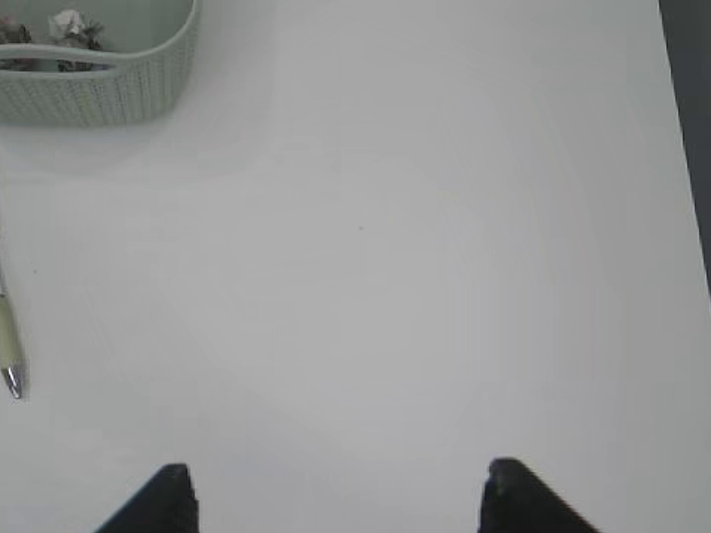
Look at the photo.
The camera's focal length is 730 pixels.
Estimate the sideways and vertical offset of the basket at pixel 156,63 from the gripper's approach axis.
left: 8.1 centimetres and up: 4.3 centimetres
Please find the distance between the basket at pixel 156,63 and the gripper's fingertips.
approximately 29.3 centimetres
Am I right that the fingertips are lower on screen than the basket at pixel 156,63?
yes
